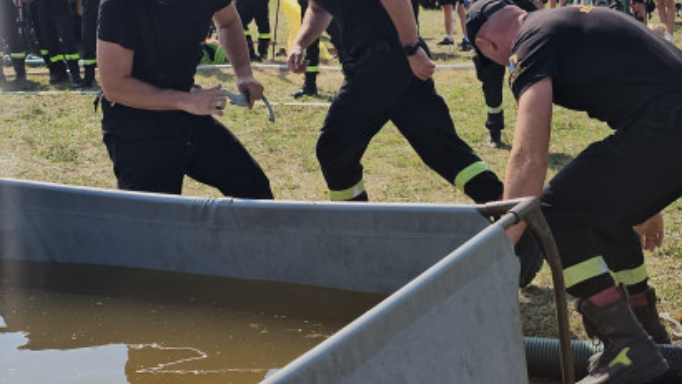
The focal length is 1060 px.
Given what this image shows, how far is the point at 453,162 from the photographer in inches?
190

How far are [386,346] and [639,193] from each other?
1.60m

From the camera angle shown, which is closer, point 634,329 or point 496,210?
point 496,210

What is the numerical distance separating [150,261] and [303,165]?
408 cm

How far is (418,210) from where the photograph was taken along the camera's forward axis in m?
2.97

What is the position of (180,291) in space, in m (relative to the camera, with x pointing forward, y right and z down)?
(3.71, -0.55, 0.34)

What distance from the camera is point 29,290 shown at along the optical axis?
4.09 metres

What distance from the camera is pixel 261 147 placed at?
8.53 m

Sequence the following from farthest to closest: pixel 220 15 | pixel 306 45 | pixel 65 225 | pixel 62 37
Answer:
pixel 62 37 > pixel 306 45 > pixel 220 15 > pixel 65 225

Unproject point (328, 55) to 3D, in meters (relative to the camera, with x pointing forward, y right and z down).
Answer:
(14.50, -0.16, -1.87)

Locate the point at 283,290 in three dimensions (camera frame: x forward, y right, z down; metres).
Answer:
(3.49, -0.18, 0.32)

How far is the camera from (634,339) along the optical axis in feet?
11.1

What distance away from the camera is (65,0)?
13398 mm

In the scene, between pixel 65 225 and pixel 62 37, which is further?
pixel 62 37

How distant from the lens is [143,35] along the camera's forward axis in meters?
4.38

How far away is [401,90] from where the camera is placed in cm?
476

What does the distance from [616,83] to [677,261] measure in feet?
5.91

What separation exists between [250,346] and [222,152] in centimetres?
132

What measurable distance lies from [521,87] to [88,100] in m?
9.33

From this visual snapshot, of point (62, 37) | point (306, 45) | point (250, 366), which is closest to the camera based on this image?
point (250, 366)

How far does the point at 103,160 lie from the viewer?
27.9ft

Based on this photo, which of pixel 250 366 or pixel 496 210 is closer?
pixel 496 210

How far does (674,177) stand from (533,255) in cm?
65
